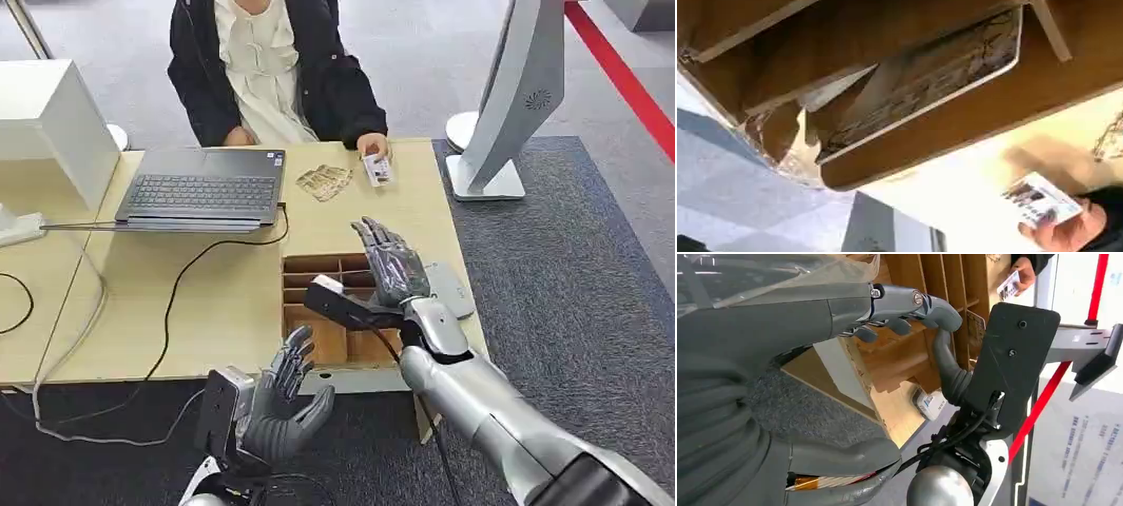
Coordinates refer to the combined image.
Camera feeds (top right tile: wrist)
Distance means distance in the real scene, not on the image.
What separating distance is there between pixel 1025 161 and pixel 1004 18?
37.0cm

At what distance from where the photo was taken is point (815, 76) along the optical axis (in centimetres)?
16.2

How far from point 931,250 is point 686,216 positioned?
51.85 inches

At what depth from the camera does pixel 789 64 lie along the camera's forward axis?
6.78 inches

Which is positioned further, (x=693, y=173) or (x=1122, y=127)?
(x=693, y=173)

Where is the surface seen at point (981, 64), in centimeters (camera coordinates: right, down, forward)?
(1.8, -1.3, 11.0)

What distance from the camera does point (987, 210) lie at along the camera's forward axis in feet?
1.924

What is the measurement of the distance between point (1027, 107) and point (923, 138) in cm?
3.6

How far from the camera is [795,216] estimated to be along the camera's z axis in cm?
239.0

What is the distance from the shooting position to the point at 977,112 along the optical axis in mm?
157

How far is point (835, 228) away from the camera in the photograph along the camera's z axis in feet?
8.347

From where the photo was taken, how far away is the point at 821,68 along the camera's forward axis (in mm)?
162

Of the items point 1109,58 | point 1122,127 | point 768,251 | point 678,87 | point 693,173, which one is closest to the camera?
point 1109,58

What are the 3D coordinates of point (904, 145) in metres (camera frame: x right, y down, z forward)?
(0.002, 0.007, 0.168)

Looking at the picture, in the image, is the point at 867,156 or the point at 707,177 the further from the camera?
the point at 707,177

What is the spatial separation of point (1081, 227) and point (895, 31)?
1.375 ft

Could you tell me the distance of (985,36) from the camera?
12.6 centimetres
